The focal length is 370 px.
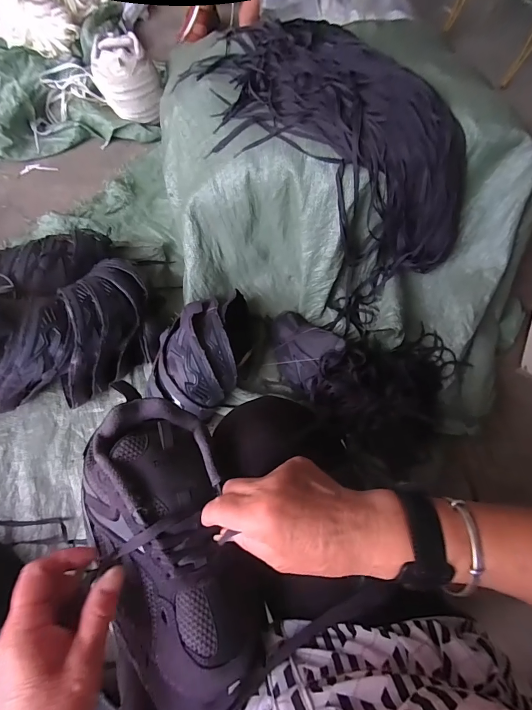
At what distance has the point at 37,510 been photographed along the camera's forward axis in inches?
26.78

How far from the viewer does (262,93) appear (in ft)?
2.338

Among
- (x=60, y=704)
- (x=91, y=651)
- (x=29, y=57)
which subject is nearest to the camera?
(x=60, y=704)

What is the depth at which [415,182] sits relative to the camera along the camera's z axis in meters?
0.686

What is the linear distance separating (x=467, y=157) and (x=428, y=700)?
852 millimetres

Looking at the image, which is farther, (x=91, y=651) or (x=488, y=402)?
(x=488, y=402)

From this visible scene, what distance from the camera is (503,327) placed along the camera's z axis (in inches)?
36.84

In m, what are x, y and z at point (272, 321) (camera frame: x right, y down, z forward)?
(0.014, -0.076, 0.842)

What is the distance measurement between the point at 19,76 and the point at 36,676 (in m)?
1.551

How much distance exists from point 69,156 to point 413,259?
3.220 feet

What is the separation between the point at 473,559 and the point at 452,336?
2.313 feet

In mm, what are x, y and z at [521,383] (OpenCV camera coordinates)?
(636, 71, 921)

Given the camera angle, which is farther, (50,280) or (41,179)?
(41,179)

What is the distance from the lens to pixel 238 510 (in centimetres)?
25.6

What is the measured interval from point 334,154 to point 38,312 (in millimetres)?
596

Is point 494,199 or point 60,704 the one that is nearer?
point 60,704

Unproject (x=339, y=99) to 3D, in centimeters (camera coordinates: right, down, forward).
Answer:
(13.2, -45.7, 66.2)

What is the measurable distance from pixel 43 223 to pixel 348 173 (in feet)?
2.431

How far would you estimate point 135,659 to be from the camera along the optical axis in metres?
0.299

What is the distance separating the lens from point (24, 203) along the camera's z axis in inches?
38.39

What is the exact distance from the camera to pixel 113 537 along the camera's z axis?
0.988ft

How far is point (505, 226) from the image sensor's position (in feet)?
2.625

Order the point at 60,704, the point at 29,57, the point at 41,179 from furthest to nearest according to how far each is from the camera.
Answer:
the point at 29,57, the point at 41,179, the point at 60,704
